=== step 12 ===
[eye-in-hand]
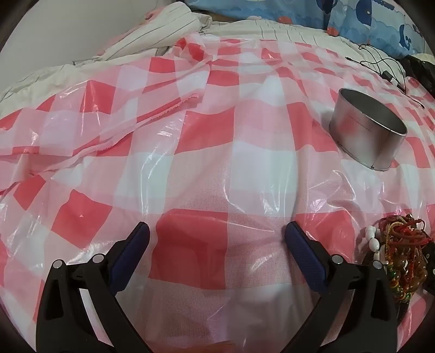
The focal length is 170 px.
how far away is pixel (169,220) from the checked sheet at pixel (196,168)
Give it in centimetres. 4.5 cm
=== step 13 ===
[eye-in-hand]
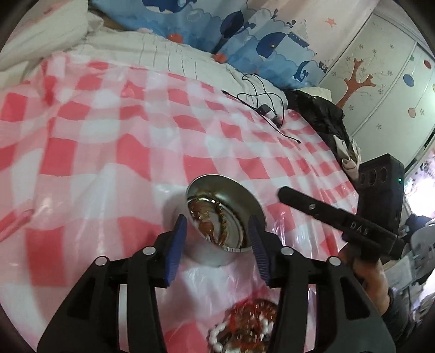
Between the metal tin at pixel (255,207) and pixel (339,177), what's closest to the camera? The metal tin at pixel (255,207)
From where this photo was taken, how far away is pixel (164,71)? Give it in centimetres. 36.8 cm
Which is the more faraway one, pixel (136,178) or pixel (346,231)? Pixel (136,178)
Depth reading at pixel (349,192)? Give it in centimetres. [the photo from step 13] 50.0 cm
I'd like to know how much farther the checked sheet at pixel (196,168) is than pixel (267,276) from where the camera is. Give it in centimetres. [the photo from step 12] 5.2 cm
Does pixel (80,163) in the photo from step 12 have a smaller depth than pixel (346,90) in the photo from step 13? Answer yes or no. Yes
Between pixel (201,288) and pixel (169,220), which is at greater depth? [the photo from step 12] Pixel (169,220)
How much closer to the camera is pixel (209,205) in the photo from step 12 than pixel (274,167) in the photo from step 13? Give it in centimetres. 23.5 cm
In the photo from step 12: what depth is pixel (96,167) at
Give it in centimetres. 15.2 cm
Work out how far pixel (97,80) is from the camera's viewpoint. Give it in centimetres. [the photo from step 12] 18.6 cm
